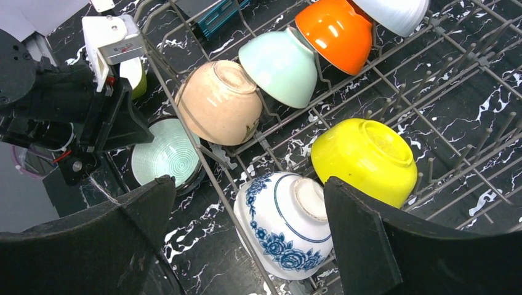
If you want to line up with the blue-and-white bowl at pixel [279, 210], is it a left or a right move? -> Right.
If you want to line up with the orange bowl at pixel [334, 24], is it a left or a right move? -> Right.
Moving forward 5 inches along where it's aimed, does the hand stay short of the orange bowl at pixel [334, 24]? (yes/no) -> Yes.
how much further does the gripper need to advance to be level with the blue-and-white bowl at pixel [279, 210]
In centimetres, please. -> 3.2 centimetres.
